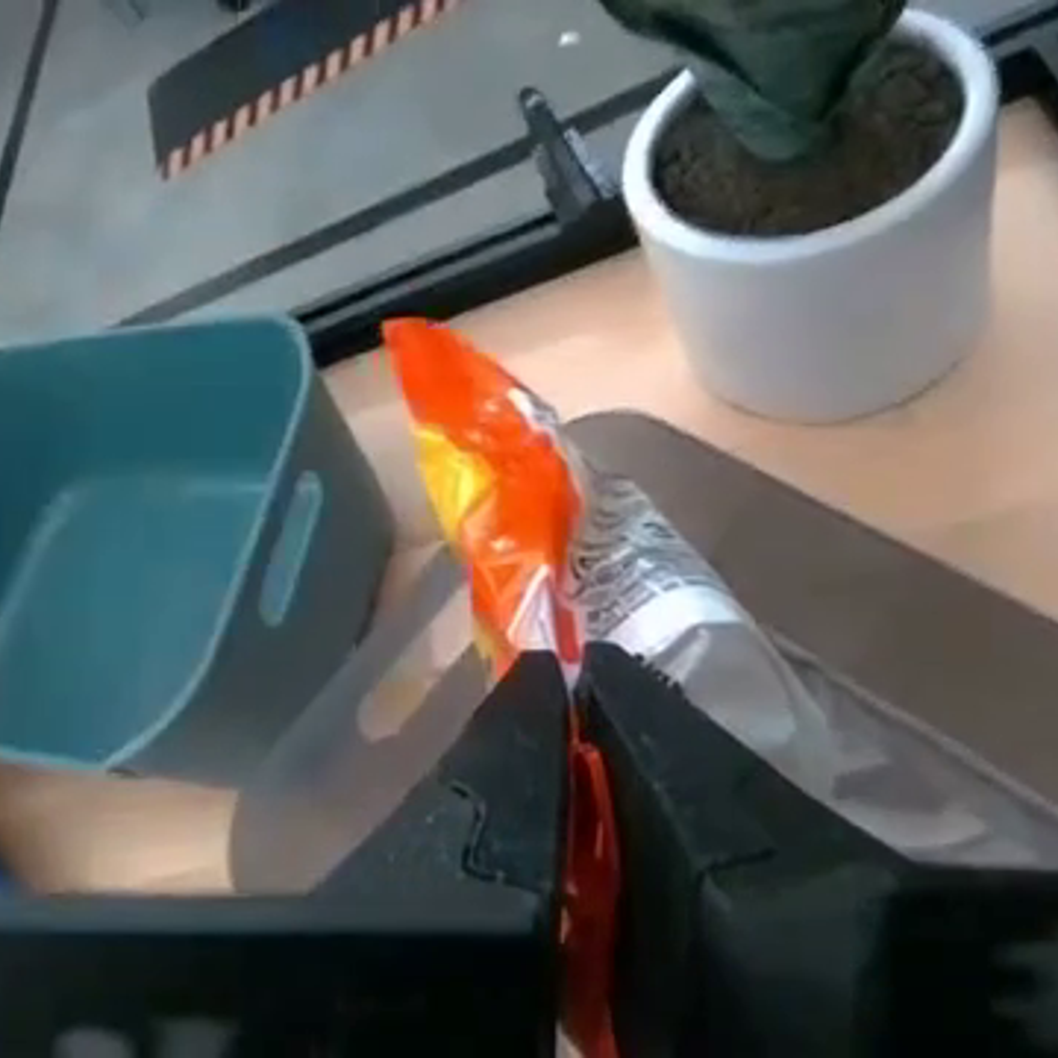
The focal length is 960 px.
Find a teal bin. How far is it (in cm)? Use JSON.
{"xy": [110, 618], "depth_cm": 37.6}
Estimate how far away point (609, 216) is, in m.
0.348
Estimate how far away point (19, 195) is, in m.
2.538
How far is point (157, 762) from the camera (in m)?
0.253
